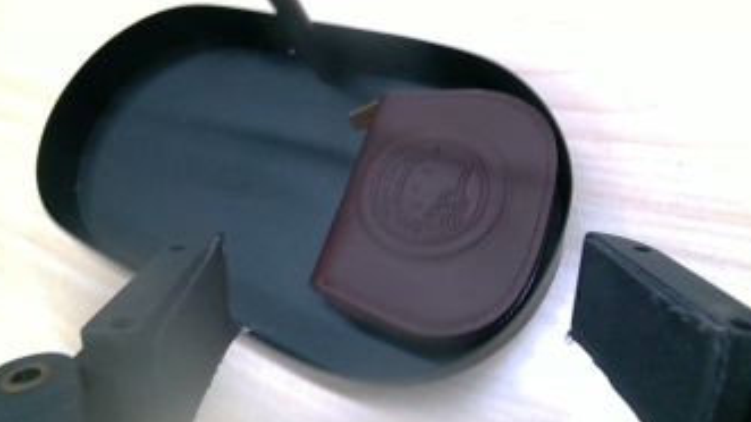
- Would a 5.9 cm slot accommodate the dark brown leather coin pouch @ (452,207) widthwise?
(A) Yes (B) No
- B
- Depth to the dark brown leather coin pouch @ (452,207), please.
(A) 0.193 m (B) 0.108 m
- A
